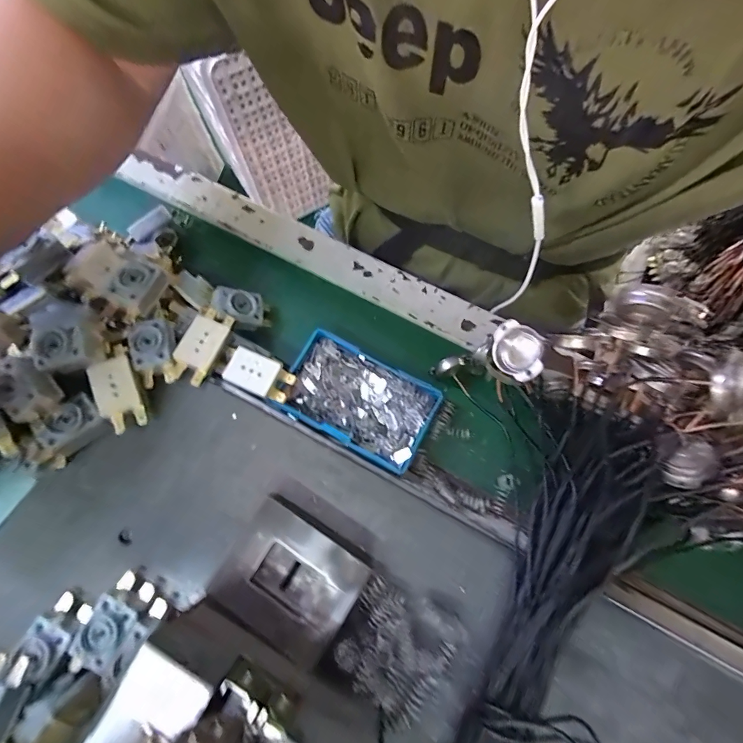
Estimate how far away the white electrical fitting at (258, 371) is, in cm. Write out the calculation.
Endpoints: (228, 361), (290, 390)
Real size ≈ 5.2 cm
Size in pixels = sqrt((290 - 228)^2 + (390 - 361)^2) = 68 px
Focal length ≈ 380 px
Depth = focal length * real size / size in pixels = 380 * 5.2 / 68 = 29.1 cm
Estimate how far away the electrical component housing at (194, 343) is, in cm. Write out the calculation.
Endpoints: (212, 308), (170, 382)
Real size ≈ 6.4 cm
Size in pixels = sqrt((212 - 170)^2 + (382 - 308)^2) = 85 px
Depth = focal length * real size / size in pixels = 380 * 6.4 / 85 = 28.6 cm
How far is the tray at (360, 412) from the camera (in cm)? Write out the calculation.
Endpoints: (291, 368), (425, 437)
Real size ≈ 11.9 cm
Size in pixels = sqrt((425 - 291)^2 + (437 - 368)^2) = 151 px
Depth = focal length * real size / size in pixels = 380 * 11.9 / 151 = 29.9 cm
